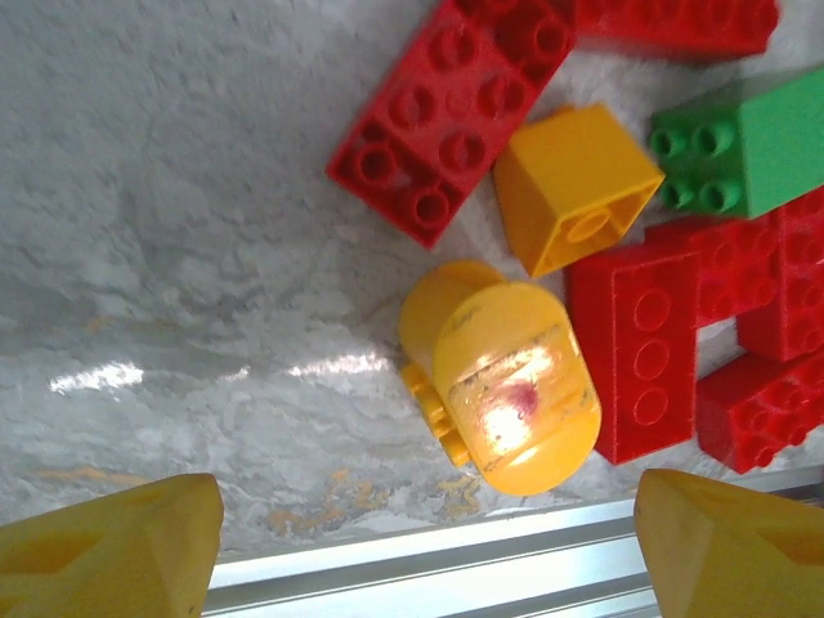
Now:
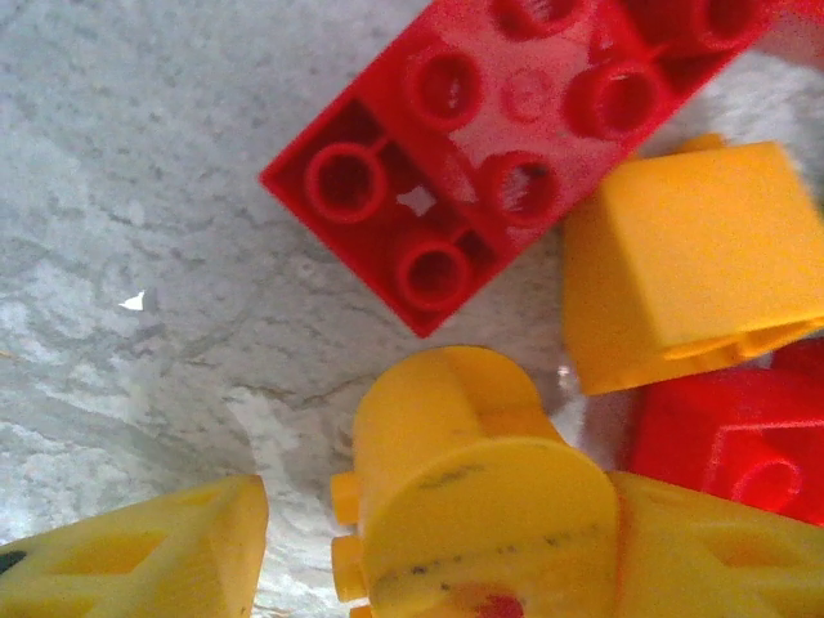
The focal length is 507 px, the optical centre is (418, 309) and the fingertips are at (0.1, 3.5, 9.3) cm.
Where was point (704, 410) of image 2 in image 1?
[603, 268]
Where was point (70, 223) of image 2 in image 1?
[199, 229]
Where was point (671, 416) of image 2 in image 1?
[586, 279]
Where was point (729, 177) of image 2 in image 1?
[578, 125]
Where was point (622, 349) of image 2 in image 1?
[542, 233]
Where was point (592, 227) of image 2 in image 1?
[509, 168]
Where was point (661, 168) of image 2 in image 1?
[539, 127]
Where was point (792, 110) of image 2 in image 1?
[612, 82]
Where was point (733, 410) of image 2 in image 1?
[618, 262]
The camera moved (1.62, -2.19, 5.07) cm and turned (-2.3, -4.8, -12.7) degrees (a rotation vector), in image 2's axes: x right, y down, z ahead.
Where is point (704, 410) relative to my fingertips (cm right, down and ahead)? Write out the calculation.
Match in image 1: (603, 268)
Lens distortion: small
Without the rotation = (603, 268) rotated by (2.3, 4.8, 12.7) degrees = (660, 294)
Disparity in y = 294 - 410 = -116 px
Pixels from centre = 294 - 309 = -15 px
Depth = (focal length × move down - pixels from centre × move ahead) / disparity = (507 × (-2.19) - (-15) × 5.07) / (-116) = (-1110.33 - (-76.05)) / (-116) = -1034.28 / (-116) = 8.9 cm
Right of the camera = (x - centre x) × depth / focal length = (704 - 418) × 8.9 / 507 = 5.0 cm
Down from the camera = (y - centre y) × depth / focal length = (410 - 309) × 8.9 / 507 = 1.8 cm
Offset = (right, down, depth) - fingertips = (5.0, 1.8, 8.9) - (0.1, 3.5, 9.3) = (4.9, -1.7, -0.4) cm
Between the fingers? maybe
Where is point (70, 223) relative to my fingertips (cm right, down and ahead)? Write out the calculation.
Match in image 1: (199, 229)
Lens distortion: small
Without the rotation = (199, 229) rotated by (2.3, 4.8, 12.7) degrees = (270, 170)
Disparity in x = 270 - 70 = 200 px
Pixels from centre = 270 - 418 = -148 px
Depth = (focal length × move right - pixels from centre × move ahead) / disparity = (507 × 1.62 - (-148) × 5.07) / 200 = (821.34 - (-750.36)) / 200 = 1571.7 / 200 = 7.9 cm
Right of the camera = (x - centre x) × depth / focal length = (70 - 418) × 7.9 / 507 = -5.4 cm
Down from the camera = (y - centre y) × depth / focal length = (223 - 309) × 7.9 / 507 = -1.3 cm
Offset = (right, down, depth) - fingertips = (-5.4, -1.3, 7.9) - (0.1, 3.5, 9.3) = (-5.5, -4.8, -1.4) cm
Between the fingers? no
